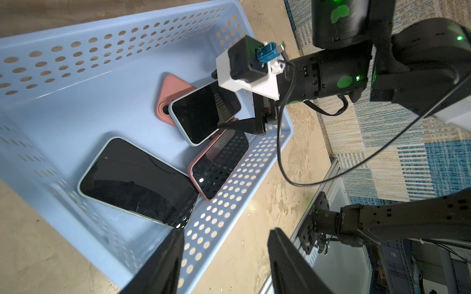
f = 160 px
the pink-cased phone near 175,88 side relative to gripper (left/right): left
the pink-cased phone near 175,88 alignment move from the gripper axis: left 8.4 cm, up 4.1 cm
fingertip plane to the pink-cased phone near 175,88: 21.2 cm
